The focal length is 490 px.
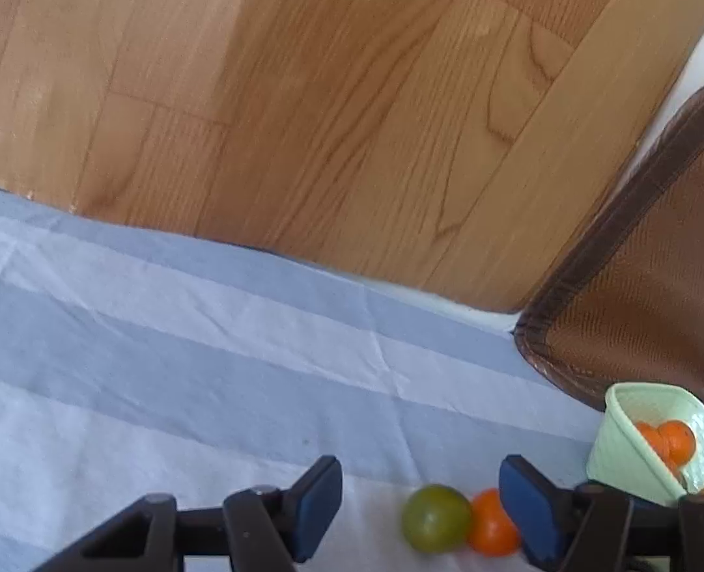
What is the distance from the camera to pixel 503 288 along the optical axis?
39.1 cm

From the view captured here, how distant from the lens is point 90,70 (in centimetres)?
25.2

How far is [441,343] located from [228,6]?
0.264 m

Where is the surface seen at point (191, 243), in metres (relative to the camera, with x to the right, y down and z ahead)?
(-0.106, -0.030, 0.310)

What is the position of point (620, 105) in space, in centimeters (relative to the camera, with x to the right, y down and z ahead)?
(18.9, -14.2, 30.1)

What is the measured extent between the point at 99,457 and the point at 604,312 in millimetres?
411

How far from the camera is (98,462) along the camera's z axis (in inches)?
5.89

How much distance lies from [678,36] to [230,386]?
38.0 cm

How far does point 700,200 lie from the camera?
33.1 cm

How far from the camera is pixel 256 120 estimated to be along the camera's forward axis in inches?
11.46

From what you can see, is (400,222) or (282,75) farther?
(400,222)

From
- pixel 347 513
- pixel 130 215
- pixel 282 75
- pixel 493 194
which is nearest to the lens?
pixel 347 513

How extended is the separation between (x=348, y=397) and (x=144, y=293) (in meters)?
0.122

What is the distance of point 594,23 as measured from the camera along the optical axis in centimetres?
26.6

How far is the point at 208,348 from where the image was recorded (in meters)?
0.228

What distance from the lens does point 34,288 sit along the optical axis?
20.6cm

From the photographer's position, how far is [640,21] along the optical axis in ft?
0.865

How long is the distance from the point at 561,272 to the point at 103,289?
33.6 centimetres

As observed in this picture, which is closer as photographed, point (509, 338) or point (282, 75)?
point (282, 75)

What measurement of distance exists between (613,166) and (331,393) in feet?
0.896

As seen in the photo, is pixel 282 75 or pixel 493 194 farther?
pixel 493 194

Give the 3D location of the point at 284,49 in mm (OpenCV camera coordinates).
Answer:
(-45, -144, 268)

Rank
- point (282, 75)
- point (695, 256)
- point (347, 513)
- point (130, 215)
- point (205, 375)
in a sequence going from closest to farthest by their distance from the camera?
1. point (347, 513)
2. point (205, 375)
3. point (282, 75)
4. point (130, 215)
5. point (695, 256)
